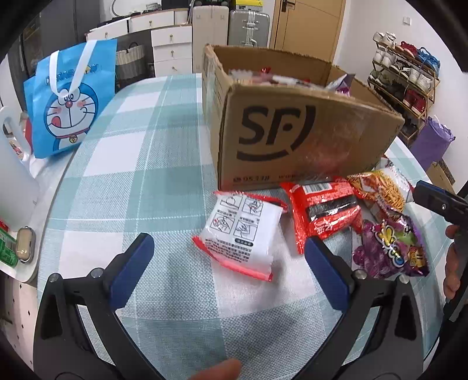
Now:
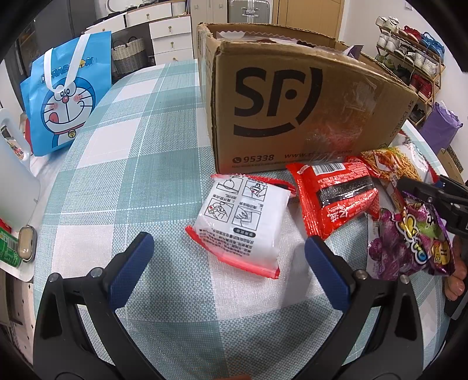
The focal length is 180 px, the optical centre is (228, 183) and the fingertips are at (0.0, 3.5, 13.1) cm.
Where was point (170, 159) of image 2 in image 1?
[175, 175]
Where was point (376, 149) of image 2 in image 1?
[362, 172]
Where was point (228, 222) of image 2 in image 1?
[230, 234]
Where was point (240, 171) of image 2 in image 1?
[239, 188]
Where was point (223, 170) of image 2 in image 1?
[224, 187]
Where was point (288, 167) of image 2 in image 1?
[282, 185]
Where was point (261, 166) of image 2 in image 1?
[257, 185]
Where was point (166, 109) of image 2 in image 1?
[170, 125]
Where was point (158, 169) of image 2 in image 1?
[165, 183]
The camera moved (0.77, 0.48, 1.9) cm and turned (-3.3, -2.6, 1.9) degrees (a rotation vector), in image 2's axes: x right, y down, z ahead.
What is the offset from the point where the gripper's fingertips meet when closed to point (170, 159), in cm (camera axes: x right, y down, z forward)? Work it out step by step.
Same point in image 1: (175, 175)
Lens distortion: too large to triangulate
Estimated depth ≈ 15.8 cm
Right of the camera ≈ -5.4 cm
Down from the camera ≈ -2.1 cm
Offset = (right, down, depth) - fingertips = (-5.4, -2.1, 15.8) - (0.0, 3.5, 13.1) = (-5.4, -5.6, 2.7) cm
Between the fingers? no
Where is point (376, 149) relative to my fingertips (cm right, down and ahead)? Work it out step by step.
Same point in image 1: (362, 172)
Lens distortion: too large to triangulate
Estimated depth ≈ 14.3 cm
Right of the camera ≈ 16.0 cm
Down from the camera ≈ -3.6 cm
Offset = (right, down, depth) - fingertips = (16.0, -3.6, 14.3) - (0.0, 3.5, 13.1) = (16.0, -7.1, 1.2) cm
Between the fingers? no
